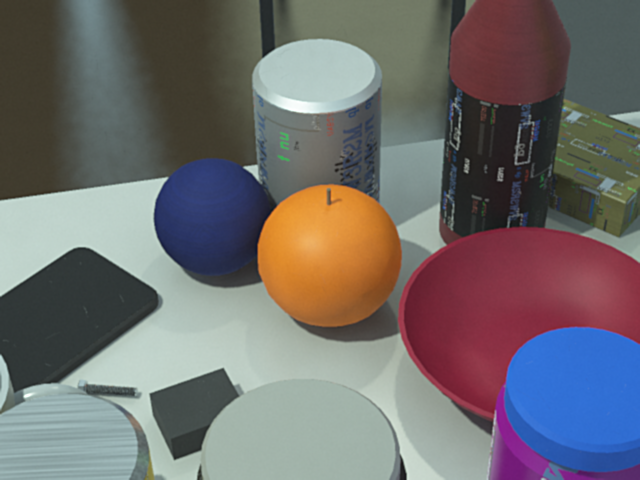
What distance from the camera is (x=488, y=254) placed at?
2.211 ft

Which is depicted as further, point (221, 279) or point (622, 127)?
point (622, 127)

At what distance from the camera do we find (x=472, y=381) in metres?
0.63

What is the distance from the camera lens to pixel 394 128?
224.6cm

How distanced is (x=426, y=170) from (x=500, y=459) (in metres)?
0.35

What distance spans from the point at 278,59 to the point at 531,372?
11.66 inches

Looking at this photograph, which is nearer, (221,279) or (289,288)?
(289,288)

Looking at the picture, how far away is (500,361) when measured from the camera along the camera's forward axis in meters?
0.64

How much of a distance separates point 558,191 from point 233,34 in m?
1.86

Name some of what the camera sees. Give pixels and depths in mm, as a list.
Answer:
- block [191, 410]: 598 mm
- bowl [510, 304]: 670 mm

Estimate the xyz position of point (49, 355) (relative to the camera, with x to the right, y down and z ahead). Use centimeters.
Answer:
(-14.8, 6.3, 64.1)

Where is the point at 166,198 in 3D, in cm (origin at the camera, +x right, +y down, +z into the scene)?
(-8.7, -2.4, 66.5)

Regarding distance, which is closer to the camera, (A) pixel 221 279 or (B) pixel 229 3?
(A) pixel 221 279

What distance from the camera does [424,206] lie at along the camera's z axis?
74.5 cm

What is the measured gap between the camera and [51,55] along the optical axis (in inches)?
96.98

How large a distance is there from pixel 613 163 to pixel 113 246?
1.030ft

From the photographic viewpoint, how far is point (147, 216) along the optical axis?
0.74 m

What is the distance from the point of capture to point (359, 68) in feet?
2.19
